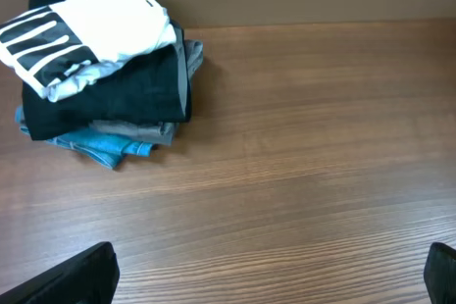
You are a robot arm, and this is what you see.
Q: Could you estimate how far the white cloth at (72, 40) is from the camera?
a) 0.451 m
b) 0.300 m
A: a)
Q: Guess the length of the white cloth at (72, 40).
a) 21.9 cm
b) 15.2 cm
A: a)
